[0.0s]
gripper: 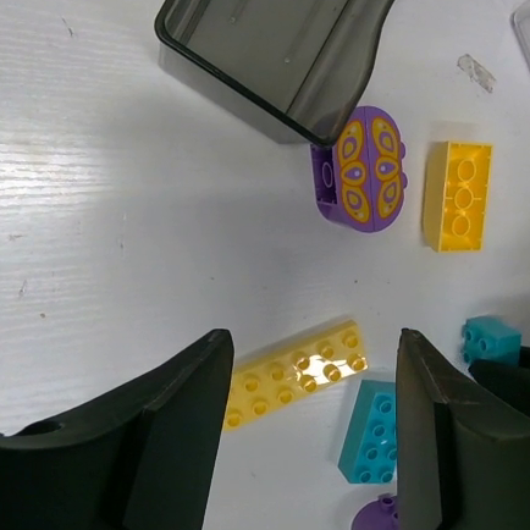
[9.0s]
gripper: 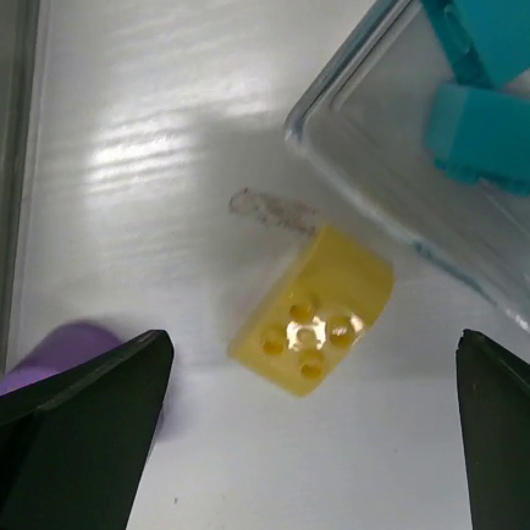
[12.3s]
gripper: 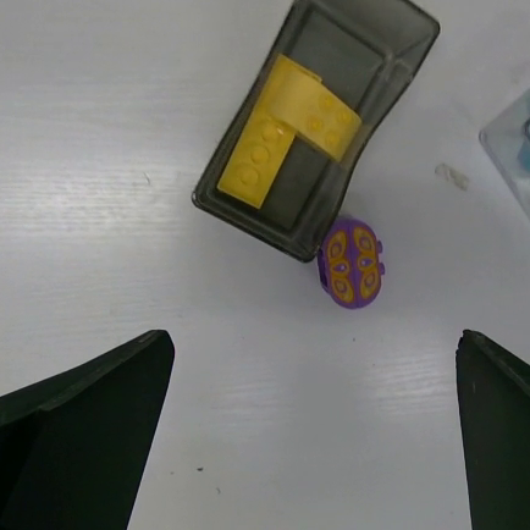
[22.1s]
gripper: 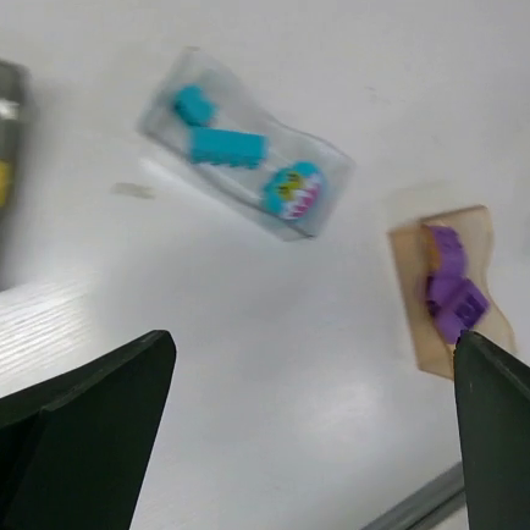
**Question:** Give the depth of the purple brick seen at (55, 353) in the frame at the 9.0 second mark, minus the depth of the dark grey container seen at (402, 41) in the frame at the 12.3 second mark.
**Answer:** -14.5 cm

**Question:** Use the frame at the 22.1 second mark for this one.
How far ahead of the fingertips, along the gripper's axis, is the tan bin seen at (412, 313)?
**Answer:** 22.2 cm

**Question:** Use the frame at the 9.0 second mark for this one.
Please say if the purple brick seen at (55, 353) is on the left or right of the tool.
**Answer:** left

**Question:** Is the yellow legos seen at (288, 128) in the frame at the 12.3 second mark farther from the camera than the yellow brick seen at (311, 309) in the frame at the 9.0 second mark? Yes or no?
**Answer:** yes

